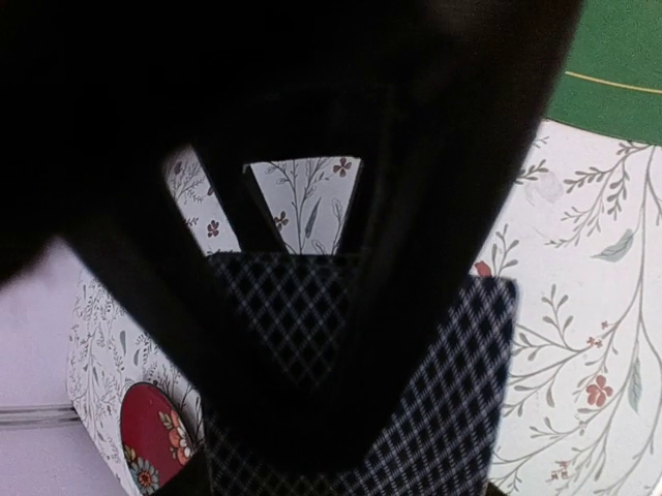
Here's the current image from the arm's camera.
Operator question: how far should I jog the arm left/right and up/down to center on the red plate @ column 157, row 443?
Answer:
Shift 7.1 in left and 9.2 in down.
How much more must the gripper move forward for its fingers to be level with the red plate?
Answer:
4.7 in or so.
